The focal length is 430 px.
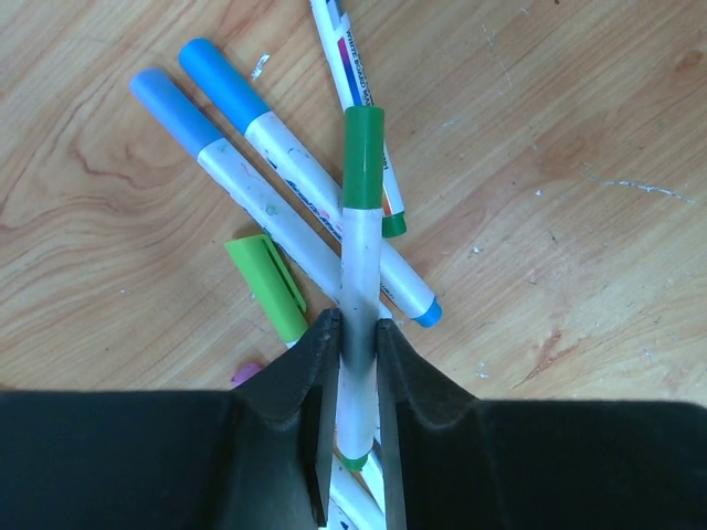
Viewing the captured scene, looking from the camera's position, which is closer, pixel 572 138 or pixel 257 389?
pixel 257 389

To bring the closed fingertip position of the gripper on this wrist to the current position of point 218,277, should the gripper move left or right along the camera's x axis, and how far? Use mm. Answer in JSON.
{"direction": "left", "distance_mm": 52}

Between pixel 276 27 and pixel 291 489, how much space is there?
13.8 cm

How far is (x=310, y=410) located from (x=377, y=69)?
0.117 meters

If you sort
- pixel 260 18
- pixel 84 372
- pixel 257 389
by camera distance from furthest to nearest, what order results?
pixel 84 372, pixel 260 18, pixel 257 389

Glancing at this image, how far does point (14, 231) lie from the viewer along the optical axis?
157 mm

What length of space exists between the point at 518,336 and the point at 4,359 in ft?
0.665

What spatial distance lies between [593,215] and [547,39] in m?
0.063

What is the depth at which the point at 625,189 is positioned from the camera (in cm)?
15.3

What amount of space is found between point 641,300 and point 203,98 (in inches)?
6.93

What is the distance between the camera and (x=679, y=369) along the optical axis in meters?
0.170

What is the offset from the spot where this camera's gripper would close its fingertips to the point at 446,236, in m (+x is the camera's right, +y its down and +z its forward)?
(0.032, -0.030, 0.008)

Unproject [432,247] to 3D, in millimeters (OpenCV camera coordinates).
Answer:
(26, -8, 158)

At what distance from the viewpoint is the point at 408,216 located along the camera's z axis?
0.156 m

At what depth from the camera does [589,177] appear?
0.152 m

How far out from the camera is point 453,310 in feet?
0.539

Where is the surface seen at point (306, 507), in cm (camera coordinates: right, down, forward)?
(-0.9, 4.0, 7.1)

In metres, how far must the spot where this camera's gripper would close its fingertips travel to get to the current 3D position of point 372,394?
0.026

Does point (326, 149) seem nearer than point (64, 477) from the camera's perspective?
No

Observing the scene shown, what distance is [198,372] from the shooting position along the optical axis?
0.170m

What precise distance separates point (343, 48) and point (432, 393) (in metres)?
0.107

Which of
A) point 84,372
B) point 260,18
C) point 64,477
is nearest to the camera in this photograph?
point 64,477

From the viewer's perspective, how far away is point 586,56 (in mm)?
142

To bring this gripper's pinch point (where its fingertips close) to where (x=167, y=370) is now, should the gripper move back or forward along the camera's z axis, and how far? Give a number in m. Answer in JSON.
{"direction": "forward", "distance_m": 0.021}

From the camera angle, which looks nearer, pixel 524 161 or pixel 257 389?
pixel 257 389

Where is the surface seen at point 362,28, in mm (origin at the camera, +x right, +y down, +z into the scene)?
(1, -79, 140)

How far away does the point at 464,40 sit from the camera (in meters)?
0.141
